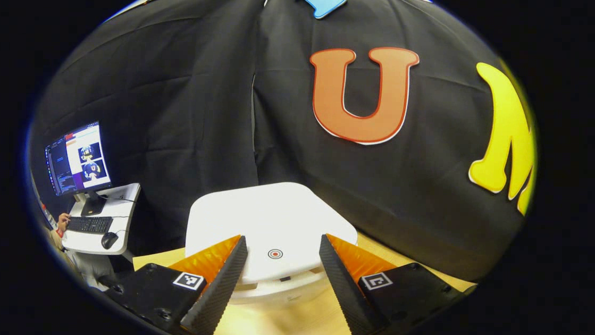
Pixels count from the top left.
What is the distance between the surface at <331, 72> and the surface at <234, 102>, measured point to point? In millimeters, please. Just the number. 422
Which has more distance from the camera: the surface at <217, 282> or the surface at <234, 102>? surface at <234, 102>
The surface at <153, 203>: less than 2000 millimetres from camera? yes
